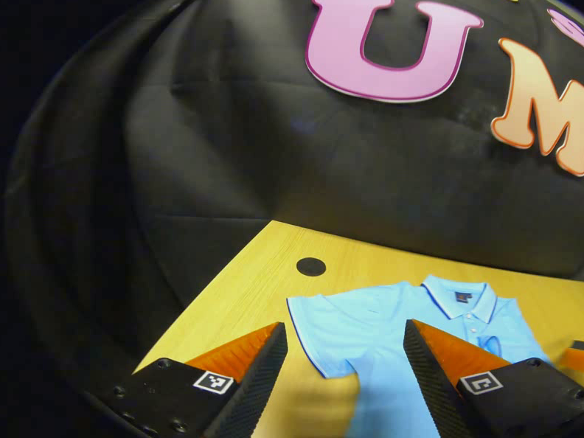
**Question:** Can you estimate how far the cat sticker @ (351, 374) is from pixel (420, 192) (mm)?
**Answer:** no cat sticker in this image

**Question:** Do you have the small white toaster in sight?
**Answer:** no

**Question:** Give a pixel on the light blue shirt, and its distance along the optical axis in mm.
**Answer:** (379, 325), 269 millimeters

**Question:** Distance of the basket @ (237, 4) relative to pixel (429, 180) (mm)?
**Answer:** basket not visible

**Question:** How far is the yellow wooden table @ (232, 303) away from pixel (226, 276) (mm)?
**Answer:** 58 millimeters

